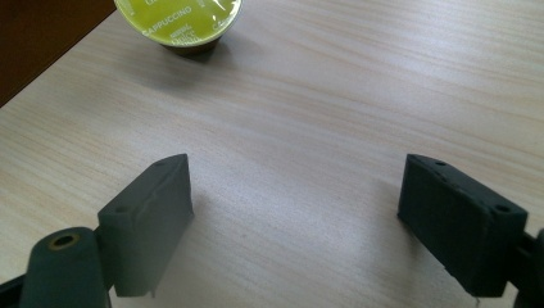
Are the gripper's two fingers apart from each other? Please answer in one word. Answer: Yes
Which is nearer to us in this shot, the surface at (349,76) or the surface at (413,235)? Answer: the surface at (413,235)
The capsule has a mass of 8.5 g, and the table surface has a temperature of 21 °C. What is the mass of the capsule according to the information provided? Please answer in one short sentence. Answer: The mass of the capsule is 8.5 g.
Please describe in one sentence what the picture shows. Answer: The picture shows two dark gripper fingers held open above a light wood-grain surface, with a green-lidded cappuccino capsule near the top edge.
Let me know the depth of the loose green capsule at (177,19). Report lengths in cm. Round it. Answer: 11 centimetres
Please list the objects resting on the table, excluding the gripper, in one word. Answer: Capsule
